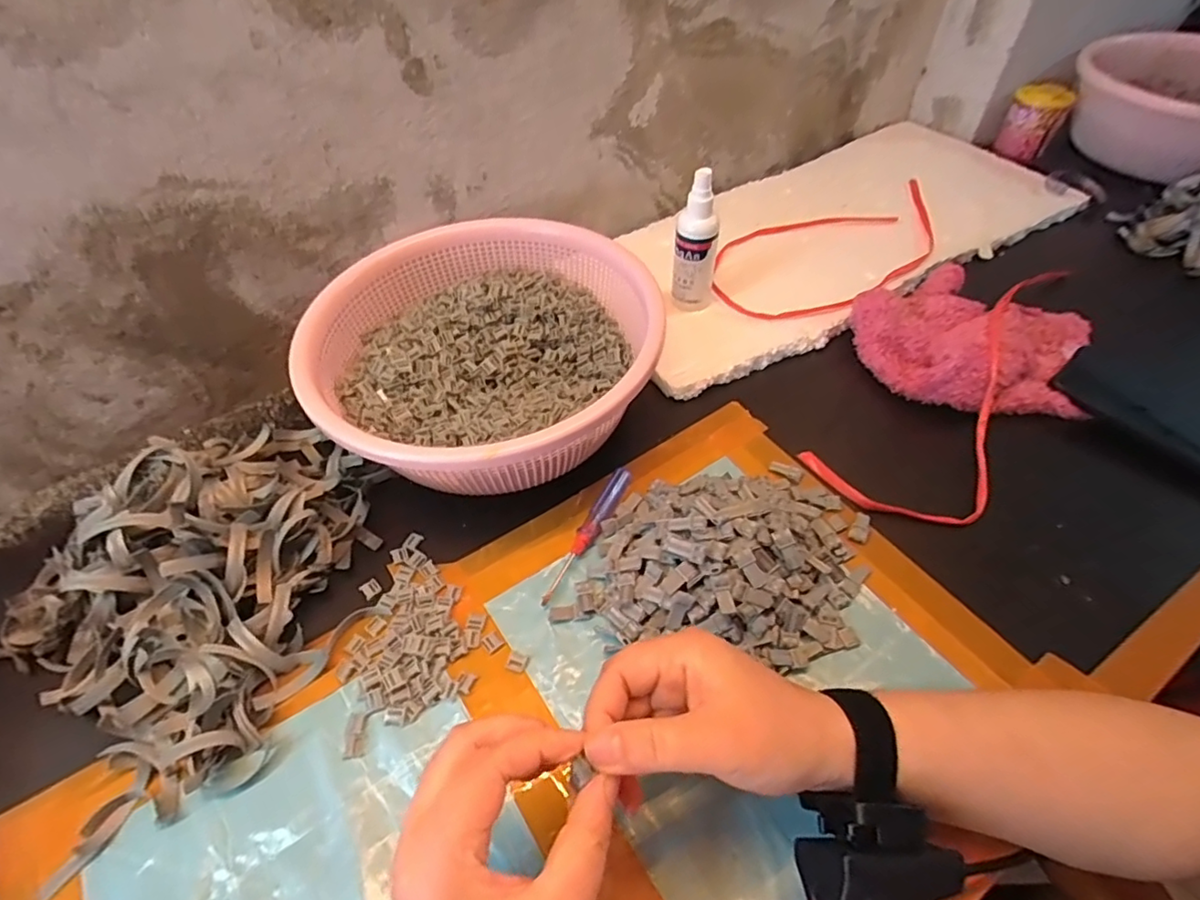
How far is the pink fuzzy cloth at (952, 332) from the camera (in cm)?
48.5
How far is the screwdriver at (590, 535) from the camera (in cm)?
43.1
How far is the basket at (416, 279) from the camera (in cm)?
47.6
